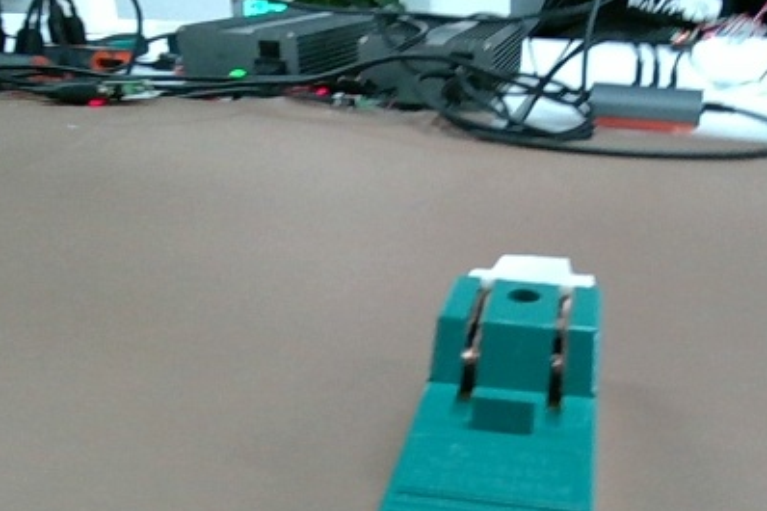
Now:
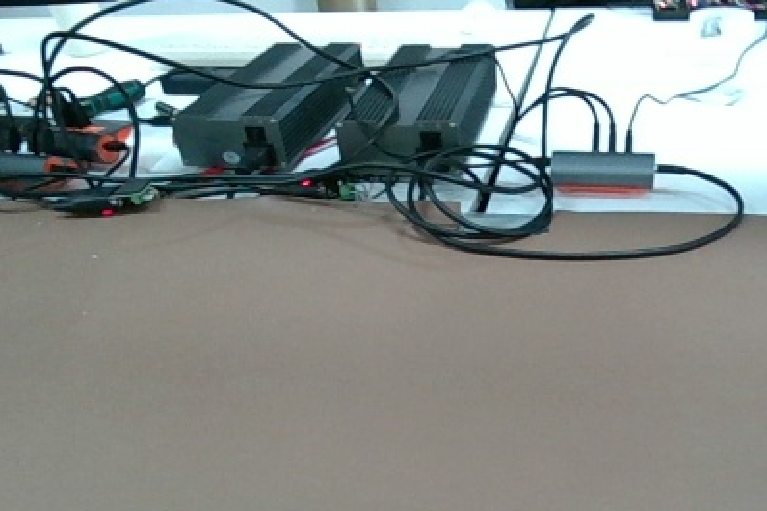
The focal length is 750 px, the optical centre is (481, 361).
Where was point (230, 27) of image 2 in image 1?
hidden
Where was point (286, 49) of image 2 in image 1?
[304, 12]
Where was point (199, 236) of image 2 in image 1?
[197, 121]
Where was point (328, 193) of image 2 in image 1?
[345, 104]
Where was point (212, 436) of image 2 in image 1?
[195, 239]
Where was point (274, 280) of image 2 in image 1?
[281, 150]
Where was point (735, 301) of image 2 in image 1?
out of view
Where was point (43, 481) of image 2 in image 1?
out of view
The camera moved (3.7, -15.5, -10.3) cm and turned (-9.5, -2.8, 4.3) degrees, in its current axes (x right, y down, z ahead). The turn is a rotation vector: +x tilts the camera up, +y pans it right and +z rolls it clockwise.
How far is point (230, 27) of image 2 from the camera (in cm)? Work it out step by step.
Match in image 1: hidden, so can't triangulate
Estimated depth ~ 121.0 cm
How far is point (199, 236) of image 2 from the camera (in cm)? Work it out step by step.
Match in image 1: (197, 121)
Lens distortion: small
With the camera's turn undone = (197, 121) rotated by (9.5, 2.8, -4.3) degrees = (198, 3)
Shift in y = 3 - 236 = -233 px
Pixels from centre = 3 - 361 = -358 px
Depth = (focal length * move down - pixels from centre * move ahead) / shift = (750 * (-15.5) - (-358) * (-10.3)) / (-233) = (-11625 - 3687.4) / (-233) = -15312.4 / (-233) = 65.7 cm
